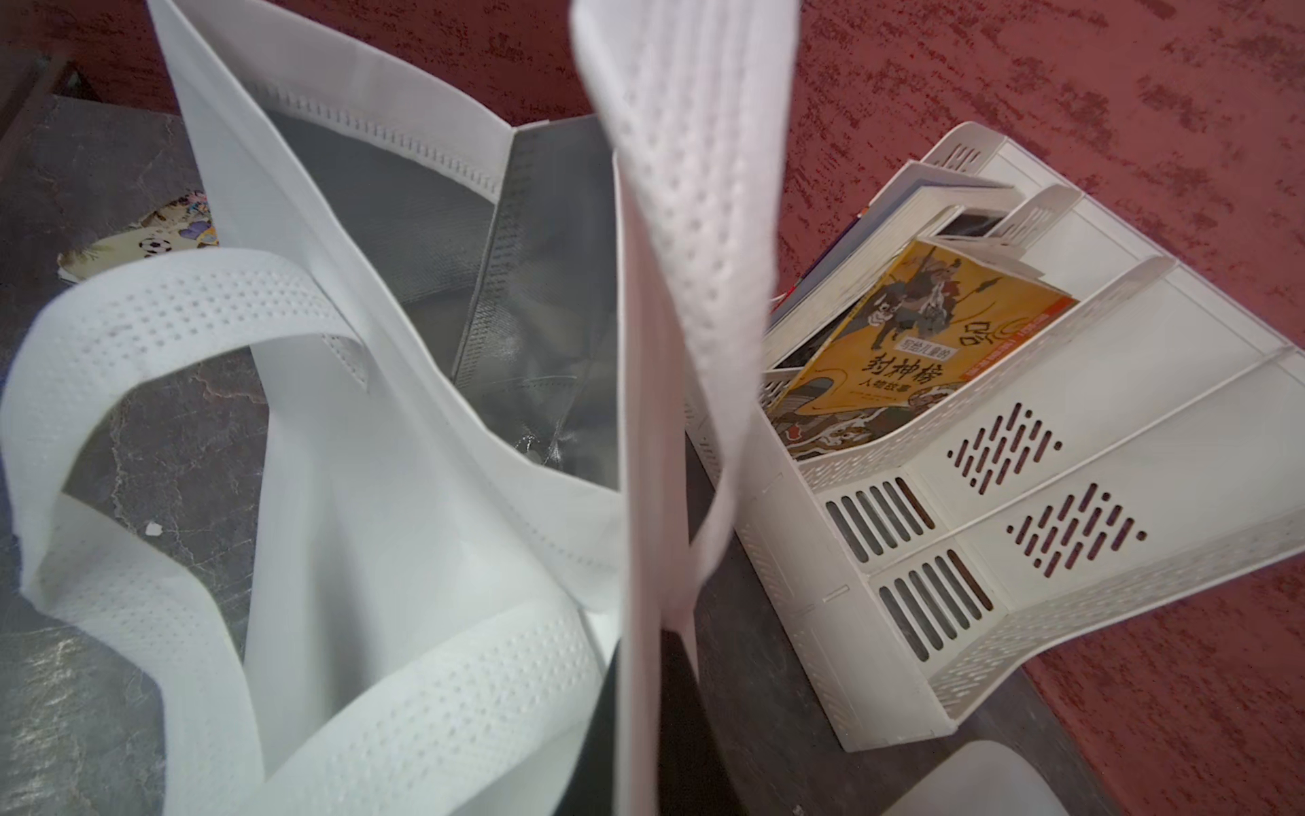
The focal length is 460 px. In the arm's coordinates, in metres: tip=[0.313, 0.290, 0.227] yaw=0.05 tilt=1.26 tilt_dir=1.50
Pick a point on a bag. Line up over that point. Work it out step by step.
Bag: pixel (459, 573)
Going straight down, the gripper lands at: (499, 789)
Offset right in the image ≈ -0.042 m
Offset up in the image ≈ 0.018 m
Image right, in the arm's axes = (cos(yaw), sin(yaw)) = (cos(0.05), sin(0.05)) = (0.999, 0.050)
Image up, in the arm's axes = (-sin(yaw), cos(yaw)) = (-0.050, 0.999)
Move = offset right × image right + offset up × image up = -0.042 × (0.999, 0.050) + 0.018 × (-0.050, 0.999) = (-0.043, 0.016) m
Target = tip + move = (0.313, 0.290) + (-0.043, 0.016) = (0.270, 0.306) m
Distance to move = √((-0.043)² + 0.016²) = 0.046 m
Lined up already (within 0.02 m)? 0.046 ≥ 0.02, so no
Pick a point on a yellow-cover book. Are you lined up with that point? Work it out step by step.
Yellow-cover book: pixel (949, 313)
Going straight down, the gripper lands at: (499, 789)
Offset right in the image ≈ 0.220 m
Offset up in the image ≈ 0.227 m
Image right, in the arm's axes = (cos(yaw), sin(yaw)) = (cos(0.05), sin(0.05)) = (0.999, 0.050)
Image up, in the arm's axes = (-sin(yaw), cos(yaw)) = (-0.050, 0.999)
Move = offset right × image right + offset up × image up = 0.220 × (0.999, 0.050) + 0.227 × (-0.050, 0.999) = (0.208, 0.238) m
Target = tip + move = (0.313, 0.290) + (0.208, 0.238) = (0.521, 0.528) m
Distance to move = √(0.208² + 0.238²) = 0.316 m
Lined up (within 0.02 m)? 0.316 ≥ 0.02, so no
